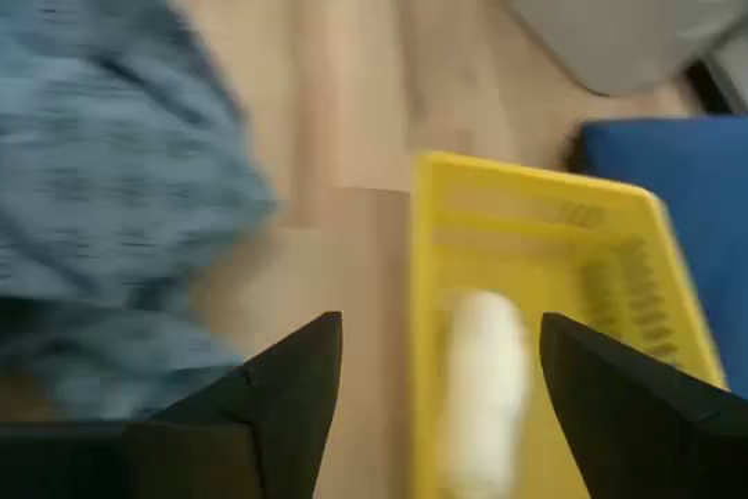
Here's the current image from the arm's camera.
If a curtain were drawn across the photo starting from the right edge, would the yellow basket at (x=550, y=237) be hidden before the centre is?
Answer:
yes
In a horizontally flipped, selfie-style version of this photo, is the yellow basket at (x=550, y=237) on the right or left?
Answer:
left
